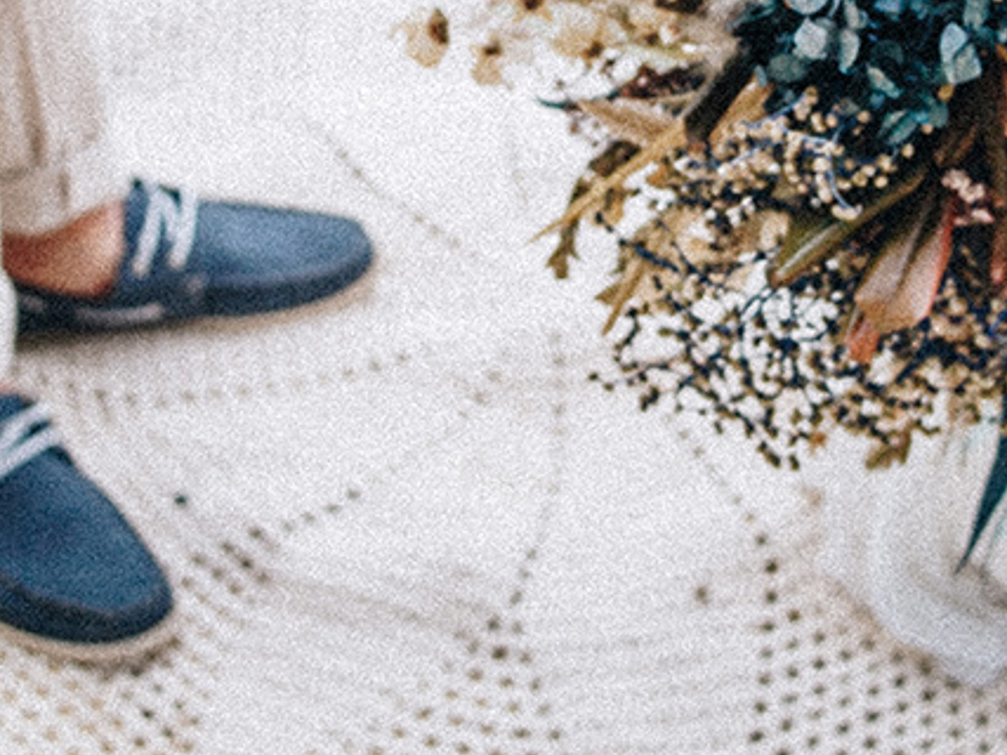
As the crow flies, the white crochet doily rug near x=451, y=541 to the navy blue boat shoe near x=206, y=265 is 0.32m.
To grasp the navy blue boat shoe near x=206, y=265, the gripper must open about 0.10m.
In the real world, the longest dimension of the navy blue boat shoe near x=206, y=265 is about 0.29m.
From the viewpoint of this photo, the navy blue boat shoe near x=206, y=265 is 2.08m away.
